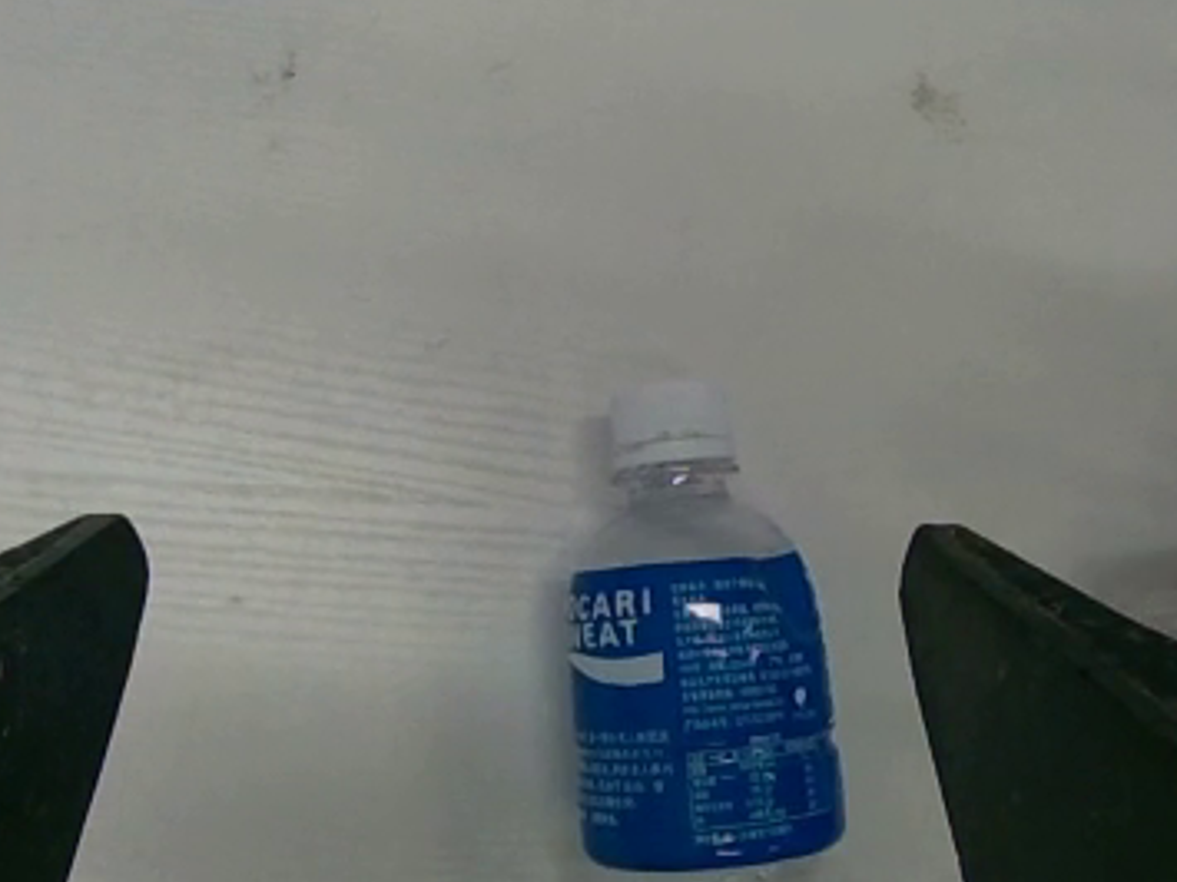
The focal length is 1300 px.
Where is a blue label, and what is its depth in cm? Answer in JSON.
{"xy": [697, 658], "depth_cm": 28.9}
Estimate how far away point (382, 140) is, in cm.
35.7
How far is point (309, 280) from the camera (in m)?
0.347
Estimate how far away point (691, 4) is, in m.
0.382
